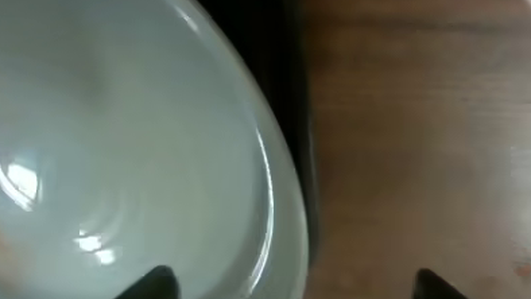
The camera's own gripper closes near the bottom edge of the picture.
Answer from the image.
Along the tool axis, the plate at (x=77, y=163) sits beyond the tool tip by 5.6 centimeters.
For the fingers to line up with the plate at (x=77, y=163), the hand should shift 7.2 centimeters left.
